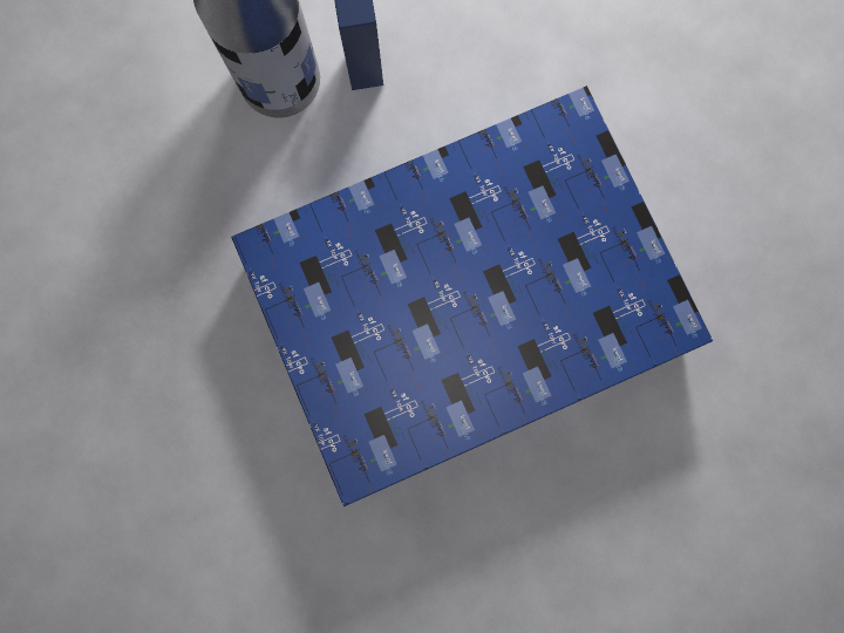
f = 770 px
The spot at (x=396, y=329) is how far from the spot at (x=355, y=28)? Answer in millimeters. 192 mm.
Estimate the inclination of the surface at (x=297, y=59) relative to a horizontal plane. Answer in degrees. 90 degrees.
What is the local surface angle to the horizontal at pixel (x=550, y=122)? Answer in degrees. 0 degrees.
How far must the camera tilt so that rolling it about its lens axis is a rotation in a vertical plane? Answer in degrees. 82 degrees.
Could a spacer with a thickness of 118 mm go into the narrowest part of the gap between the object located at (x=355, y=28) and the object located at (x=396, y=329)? No.
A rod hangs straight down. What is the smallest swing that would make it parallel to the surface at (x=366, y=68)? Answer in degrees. 0 degrees.
